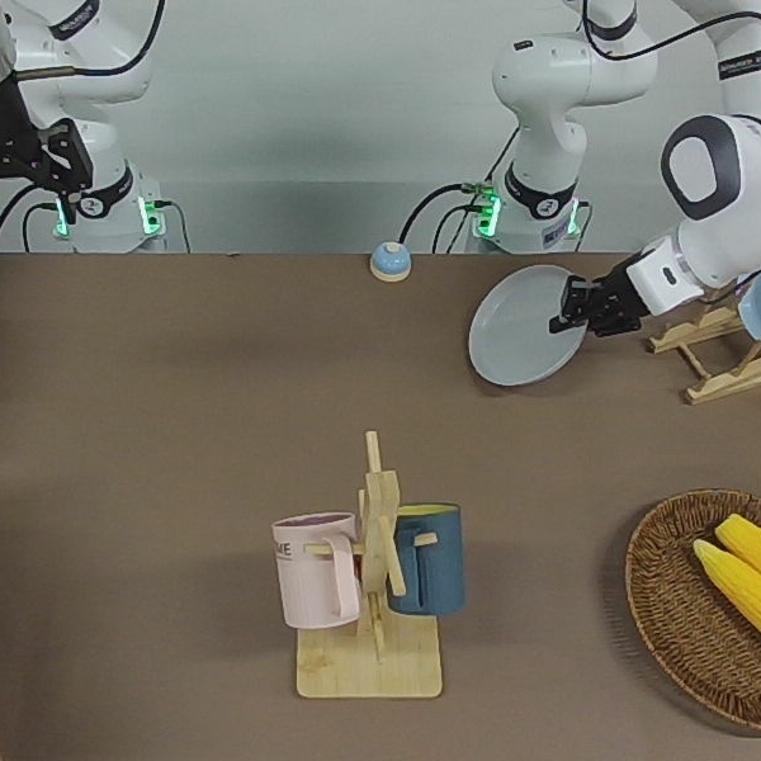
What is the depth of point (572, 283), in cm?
98.0
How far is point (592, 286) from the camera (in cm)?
97.7
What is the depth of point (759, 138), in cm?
81.8
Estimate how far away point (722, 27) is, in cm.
88.2
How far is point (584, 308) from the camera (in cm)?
101.3
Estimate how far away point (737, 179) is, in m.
0.81
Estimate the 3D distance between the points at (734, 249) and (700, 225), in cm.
4.7
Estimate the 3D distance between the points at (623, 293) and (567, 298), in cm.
7.0
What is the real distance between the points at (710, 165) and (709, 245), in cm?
8.5
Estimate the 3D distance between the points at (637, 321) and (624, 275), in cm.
10.7
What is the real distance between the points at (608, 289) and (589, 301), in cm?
3.3
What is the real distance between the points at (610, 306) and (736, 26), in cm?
33.7
